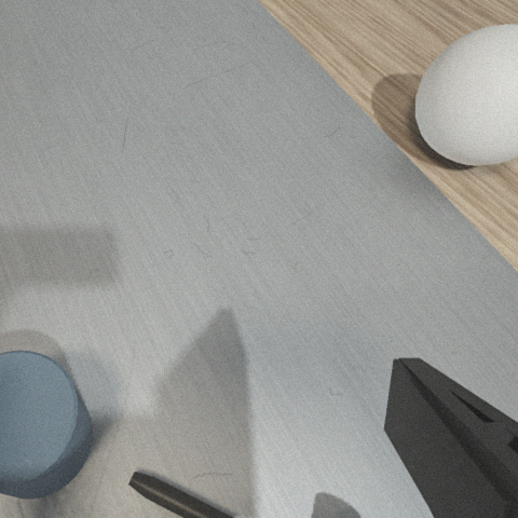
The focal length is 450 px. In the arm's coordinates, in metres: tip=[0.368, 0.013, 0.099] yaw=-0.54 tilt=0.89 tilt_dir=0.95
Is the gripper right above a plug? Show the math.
Plug: at (173, 498)
Going straight down, the gripper lands at: (152, 455)
Gap right in the image: about 0.007 m
Gap up in the image: about -0.014 m
Image right, in the arm's axes = (cos(yaw), sin(yaw)) = (cos(-0.54), sin(-0.54)) = (0.858, -0.514)
Image up, in the arm's axes = (-sin(yaw), cos(yaw)) = (0.514, 0.858)
Move = gap right * image right + gap up * image up = 0.007 * (0.858, -0.514) + (-0.014) * (0.514, 0.858) = (-0.001, -0.016) m
New position = tip + move = (0.368, 0.013) + (-0.001, -0.016) = (0.367, -0.003) m
Distance to move = sqrt((-0.001)^2 + (-0.016)^2) = 0.016 m
Lined up (within 0.02 m)? 0.016 < 0.02, so yes
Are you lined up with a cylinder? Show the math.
Cylinder: at (15, 426)
Going straight down, the gripper lands at: (152, 455)
Gap right in the image: about -0.037 m
Gap up in the image: about 0.002 m
Image right, in the arm's axes = (cos(yaw), sin(yaw)) = (cos(-0.54), sin(-0.54)) = (0.858, -0.514)
Image up, in the arm's axes = (-sin(yaw), cos(yaw)) = (0.514, 0.858)
Move = gap right * image right + gap up * image up = -0.037 * (0.858, -0.514) + 0.002 * (0.514, 0.858) = (-0.031, 0.021) m
New position = tip + move = (0.368, 0.013) + (-0.031, 0.021) = (0.337, 0.034) m
Distance to move = sqrt((-0.031)^2 + 0.021^2) = 0.037 m
Lined up (within 0.02 m)? 0.037 >= 0.02, so no
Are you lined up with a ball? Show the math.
Ball: at (493, 94)
Going straight down, the gripper lands at: (152, 455)
Gap right in the image: about 0.147 m
Gap up in the image: about 0.140 m
Image right, in the arm's axes = (cos(yaw), sin(yaw)) = (cos(-0.54), sin(-0.54)) = (0.858, -0.514)
Image up, in the arm's axes = (-sin(yaw), cos(yaw)) = (0.514, 0.858)
Move = gap right * image right + gap up * image up = 0.147 * (0.858, -0.514) + 0.140 * (0.514, 0.858) = (0.198, 0.045) m
New position = tip + move = (0.368, 0.013) + (0.198, 0.045) = (0.566, 0.058) m
Distance to move = sqrt(0.198^2 + 0.045^2) = 0.203 m
Lined up (within 0.02 m)? 0.203 >= 0.02, so no
